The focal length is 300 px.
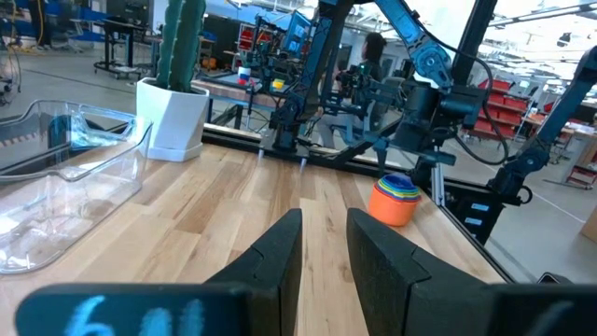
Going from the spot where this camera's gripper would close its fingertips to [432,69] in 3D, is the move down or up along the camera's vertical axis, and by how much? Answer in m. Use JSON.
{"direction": "up", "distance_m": 0.203}

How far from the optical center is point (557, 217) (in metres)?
3.590

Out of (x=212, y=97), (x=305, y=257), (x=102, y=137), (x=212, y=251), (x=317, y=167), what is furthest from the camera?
(x=212, y=97)

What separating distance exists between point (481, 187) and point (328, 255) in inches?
24.39

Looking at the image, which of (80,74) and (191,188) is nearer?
(191,188)

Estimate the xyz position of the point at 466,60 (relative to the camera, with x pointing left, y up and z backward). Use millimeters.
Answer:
(-372, 247, -669)

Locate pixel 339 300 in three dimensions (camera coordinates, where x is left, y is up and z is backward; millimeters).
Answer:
(-44, -147, -343)

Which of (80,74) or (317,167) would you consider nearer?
(317,167)

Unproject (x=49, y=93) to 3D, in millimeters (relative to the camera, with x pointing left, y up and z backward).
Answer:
(2822, 869, -3367)

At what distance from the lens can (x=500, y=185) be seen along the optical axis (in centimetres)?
81.5

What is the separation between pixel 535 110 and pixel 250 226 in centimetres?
535.3

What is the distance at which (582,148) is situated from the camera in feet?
15.399

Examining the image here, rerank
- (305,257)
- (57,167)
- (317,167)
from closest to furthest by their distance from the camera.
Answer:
(305,257) → (57,167) → (317,167)

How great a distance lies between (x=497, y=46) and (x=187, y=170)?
5.351m

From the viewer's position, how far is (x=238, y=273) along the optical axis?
61mm

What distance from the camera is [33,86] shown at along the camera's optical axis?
11.452 feet

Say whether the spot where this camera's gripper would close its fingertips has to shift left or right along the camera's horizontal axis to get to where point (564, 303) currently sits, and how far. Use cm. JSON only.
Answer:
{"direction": "right", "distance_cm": 2.2}

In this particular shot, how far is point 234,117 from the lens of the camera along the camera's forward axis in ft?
8.464

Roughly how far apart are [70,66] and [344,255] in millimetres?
6136

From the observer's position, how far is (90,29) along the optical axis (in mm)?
4728

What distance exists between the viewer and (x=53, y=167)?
48.0 centimetres

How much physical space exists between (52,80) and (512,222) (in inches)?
229.61

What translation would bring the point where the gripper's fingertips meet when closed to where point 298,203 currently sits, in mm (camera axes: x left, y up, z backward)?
(14, -41, -439)

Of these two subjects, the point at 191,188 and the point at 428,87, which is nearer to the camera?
the point at 191,188

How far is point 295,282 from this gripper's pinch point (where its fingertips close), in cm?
3.3

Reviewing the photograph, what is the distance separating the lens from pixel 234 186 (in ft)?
1.841

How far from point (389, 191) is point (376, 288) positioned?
0.468m
